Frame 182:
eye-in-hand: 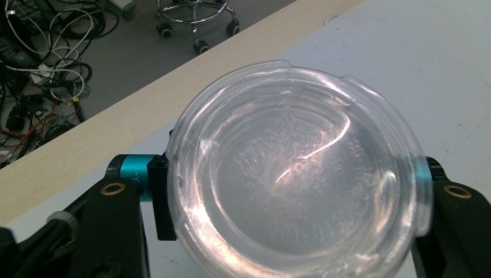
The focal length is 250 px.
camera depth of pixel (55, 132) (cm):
97
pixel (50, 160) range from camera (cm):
27
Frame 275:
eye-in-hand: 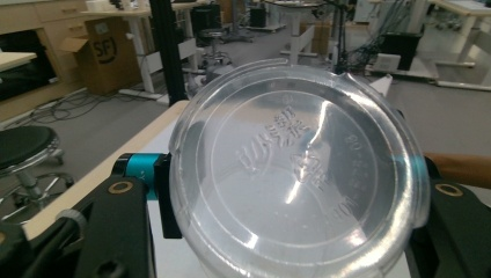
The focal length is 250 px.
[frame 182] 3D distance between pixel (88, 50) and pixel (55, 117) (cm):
37
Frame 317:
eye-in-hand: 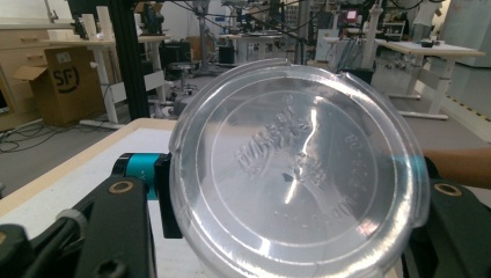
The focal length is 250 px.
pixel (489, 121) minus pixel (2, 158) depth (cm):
79
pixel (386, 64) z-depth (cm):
455
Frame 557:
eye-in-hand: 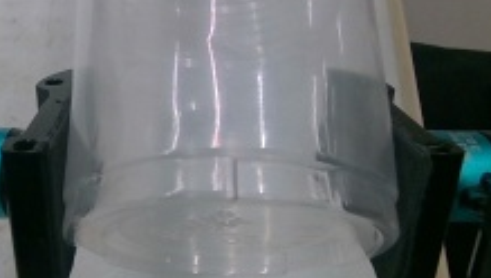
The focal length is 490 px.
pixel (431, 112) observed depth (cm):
37
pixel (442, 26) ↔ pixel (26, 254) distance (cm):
95
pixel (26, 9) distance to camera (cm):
22
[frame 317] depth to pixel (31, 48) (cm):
220
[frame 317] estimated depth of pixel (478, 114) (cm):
271
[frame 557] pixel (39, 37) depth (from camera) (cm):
21
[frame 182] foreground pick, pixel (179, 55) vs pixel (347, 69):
pixel (347, 69)
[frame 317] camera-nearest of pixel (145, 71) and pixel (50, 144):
pixel (50, 144)
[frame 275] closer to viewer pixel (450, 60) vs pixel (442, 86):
pixel (442, 86)
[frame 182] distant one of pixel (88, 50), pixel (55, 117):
pixel (88, 50)
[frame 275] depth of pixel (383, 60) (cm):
275
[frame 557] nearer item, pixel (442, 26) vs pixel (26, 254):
pixel (26, 254)
